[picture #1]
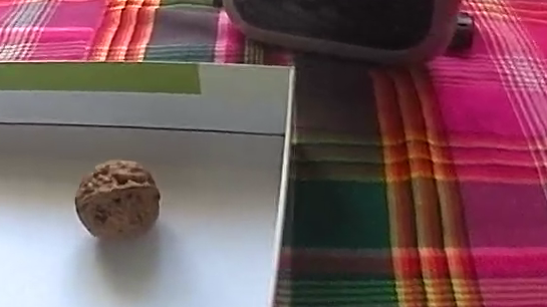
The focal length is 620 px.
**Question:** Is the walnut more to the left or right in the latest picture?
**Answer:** Left.

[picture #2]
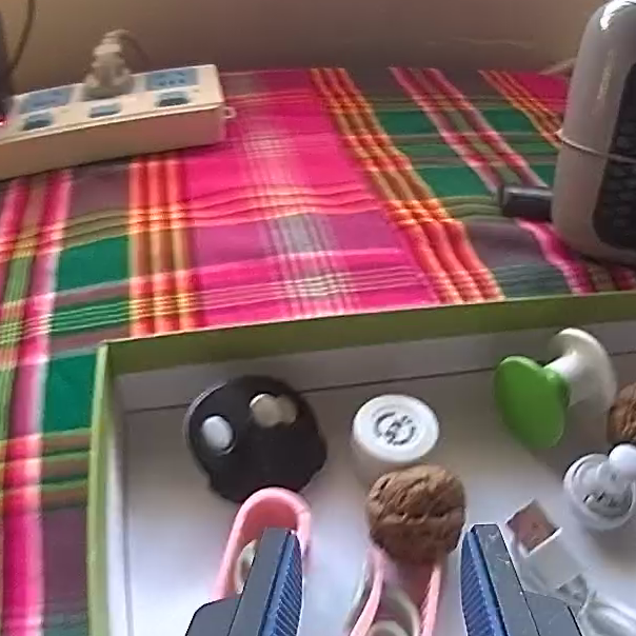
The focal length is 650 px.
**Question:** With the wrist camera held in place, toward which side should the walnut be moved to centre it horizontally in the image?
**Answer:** Left.

